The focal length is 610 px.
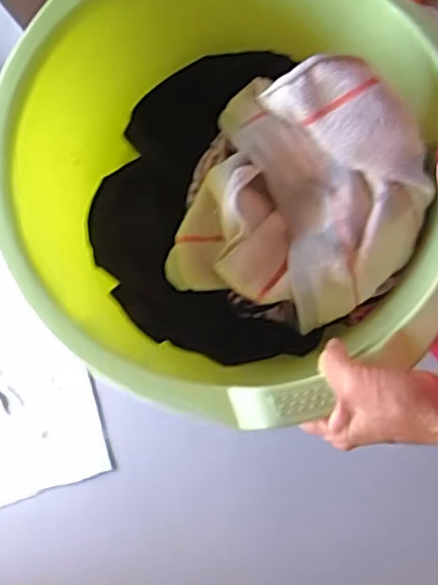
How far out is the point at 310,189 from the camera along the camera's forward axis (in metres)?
0.54

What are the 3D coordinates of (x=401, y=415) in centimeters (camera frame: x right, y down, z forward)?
(12.0, 8.0, 40.5)

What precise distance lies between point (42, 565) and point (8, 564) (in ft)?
0.22

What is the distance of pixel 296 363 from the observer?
0.57 meters

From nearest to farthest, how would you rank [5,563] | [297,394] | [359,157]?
[297,394]
[359,157]
[5,563]

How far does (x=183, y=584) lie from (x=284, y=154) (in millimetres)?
1024

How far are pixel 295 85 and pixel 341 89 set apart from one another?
0.125 ft

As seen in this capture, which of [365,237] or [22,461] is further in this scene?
[22,461]

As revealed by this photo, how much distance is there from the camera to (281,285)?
0.52 metres

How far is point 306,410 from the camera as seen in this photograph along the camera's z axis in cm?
44.0

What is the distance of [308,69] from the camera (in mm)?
482

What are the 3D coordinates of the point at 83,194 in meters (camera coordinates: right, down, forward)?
(-0.140, -0.102, 0.636)

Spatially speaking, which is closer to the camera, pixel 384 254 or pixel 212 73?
pixel 384 254

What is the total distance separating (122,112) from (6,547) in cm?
102.0

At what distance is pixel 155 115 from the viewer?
0.64 metres

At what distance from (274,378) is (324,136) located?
220 millimetres

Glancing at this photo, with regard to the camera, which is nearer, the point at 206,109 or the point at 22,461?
the point at 206,109

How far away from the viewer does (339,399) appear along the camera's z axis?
440 mm

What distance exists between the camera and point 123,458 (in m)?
1.33

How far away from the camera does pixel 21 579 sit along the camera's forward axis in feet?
4.26

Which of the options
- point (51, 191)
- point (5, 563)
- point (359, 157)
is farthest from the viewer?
point (5, 563)

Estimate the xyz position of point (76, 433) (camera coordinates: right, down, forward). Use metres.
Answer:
(-0.295, 0.289, 1.330)

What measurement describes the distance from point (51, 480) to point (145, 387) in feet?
3.15
